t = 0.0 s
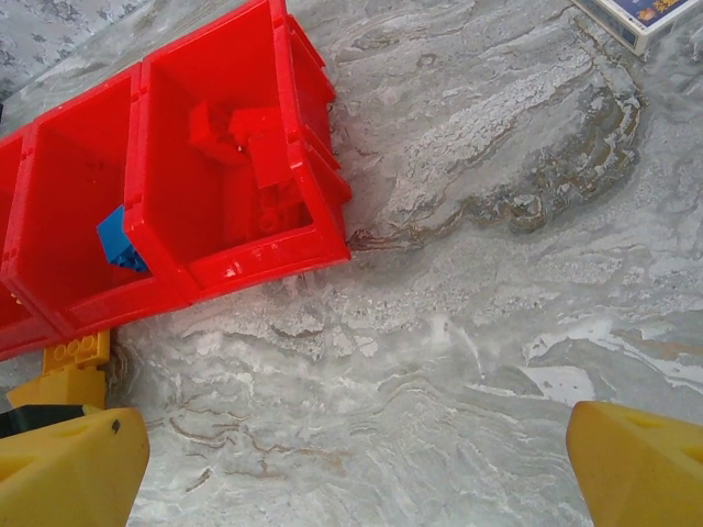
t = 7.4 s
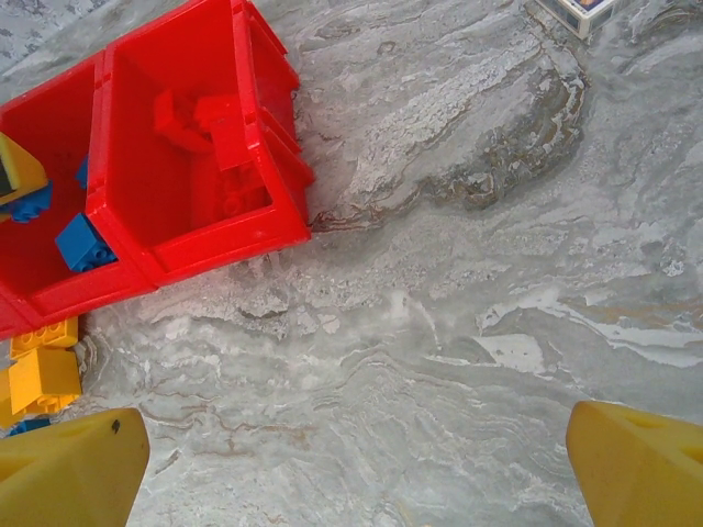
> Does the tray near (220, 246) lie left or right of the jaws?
left
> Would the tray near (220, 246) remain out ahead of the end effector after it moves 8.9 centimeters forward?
yes
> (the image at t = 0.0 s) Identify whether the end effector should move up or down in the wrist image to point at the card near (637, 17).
up
